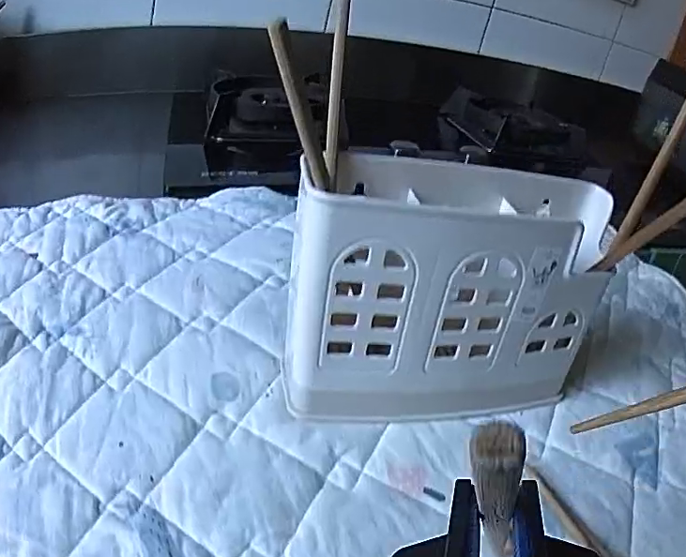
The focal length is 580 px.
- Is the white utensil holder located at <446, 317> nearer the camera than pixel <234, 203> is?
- yes
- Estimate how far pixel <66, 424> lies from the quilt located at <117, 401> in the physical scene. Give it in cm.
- It comes to 3.7 cm.
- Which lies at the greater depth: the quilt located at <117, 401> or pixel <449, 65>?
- Pixel <449, 65> is deeper.
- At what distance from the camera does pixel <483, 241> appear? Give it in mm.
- It's 292 mm away.
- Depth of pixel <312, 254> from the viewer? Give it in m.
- I'd estimate 0.292 m.
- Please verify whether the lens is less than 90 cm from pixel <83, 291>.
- yes
